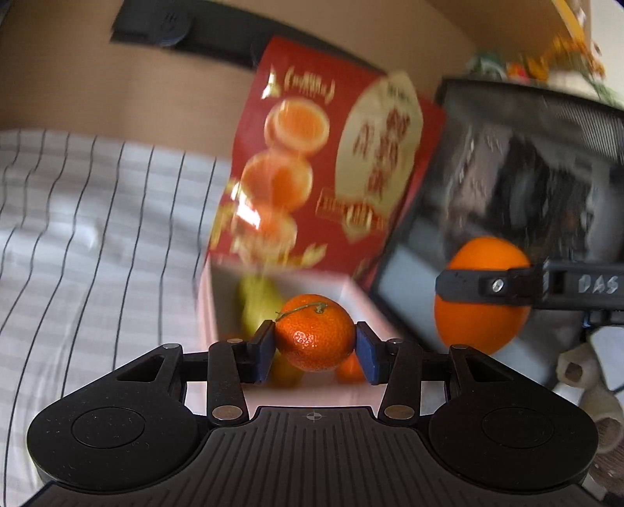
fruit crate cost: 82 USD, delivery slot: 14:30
1. Give me the range from the camera to the point located at <332, 156>. [m] Answer in JSON.
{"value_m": 0.343}
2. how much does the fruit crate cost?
82 USD
3. Range to the striped cloth located at <98, 214>? [m] Answer in JSON.
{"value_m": 0.300}
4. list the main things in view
grippers, orange fruits, pear, pale box, red packet, striped cloth
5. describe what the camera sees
A black gripper holds a small orange citrus fruit over a pale box with more fruit in it, with a striped cloth, a red packet and another gripper arm nearby.
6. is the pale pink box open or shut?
open
7. Give me the range from the camera to the small mandarin located at <315, 337>. [m] Answer in JSON.
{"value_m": 0.131}
